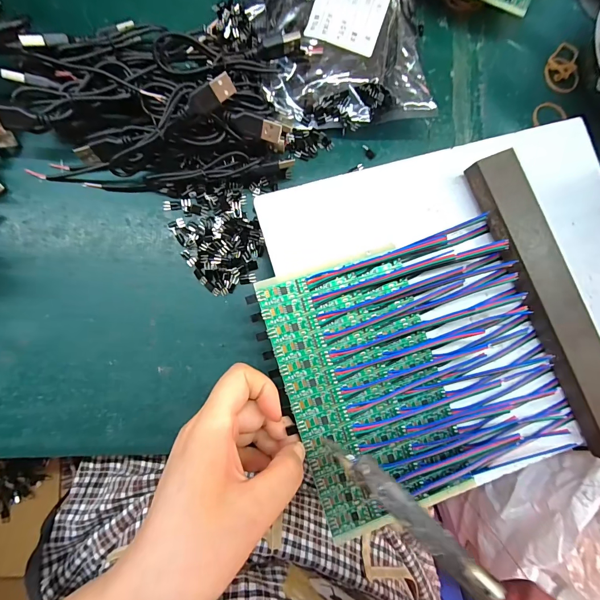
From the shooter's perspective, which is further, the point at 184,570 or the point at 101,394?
the point at 101,394

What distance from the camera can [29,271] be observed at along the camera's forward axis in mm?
227

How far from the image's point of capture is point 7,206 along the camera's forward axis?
231mm

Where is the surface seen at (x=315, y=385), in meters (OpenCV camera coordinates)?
(0.010, 0.054, 0.209)

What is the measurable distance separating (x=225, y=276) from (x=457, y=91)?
0.802 feet

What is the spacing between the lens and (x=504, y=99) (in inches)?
11.12

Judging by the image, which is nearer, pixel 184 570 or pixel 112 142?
pixel 184 570

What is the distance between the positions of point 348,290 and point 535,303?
0.122 meters

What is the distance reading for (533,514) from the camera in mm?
548

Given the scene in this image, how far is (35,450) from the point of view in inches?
8.55

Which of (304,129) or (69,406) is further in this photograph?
(304,129)

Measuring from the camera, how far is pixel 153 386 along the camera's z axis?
23.0 centimetres

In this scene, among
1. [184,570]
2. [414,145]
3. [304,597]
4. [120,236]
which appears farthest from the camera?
[414,145]

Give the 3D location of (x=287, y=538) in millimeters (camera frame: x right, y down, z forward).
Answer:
(-10, 190, 266)

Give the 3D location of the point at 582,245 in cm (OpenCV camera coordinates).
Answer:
(20.5, -3.9, 24.2)

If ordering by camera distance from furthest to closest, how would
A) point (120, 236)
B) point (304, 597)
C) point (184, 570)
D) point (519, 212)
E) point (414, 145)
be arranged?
point (414, 145) → point (120, 236) → point (519, 212) → point (304, 597) → point (184, 570)

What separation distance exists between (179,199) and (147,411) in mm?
151

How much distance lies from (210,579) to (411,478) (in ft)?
0.419

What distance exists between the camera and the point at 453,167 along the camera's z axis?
0.768 feet

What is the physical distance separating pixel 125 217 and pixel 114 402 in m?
0.129

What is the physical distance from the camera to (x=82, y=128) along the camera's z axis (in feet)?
0.739

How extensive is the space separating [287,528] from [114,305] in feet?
0.725

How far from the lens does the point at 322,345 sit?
21.1 cm
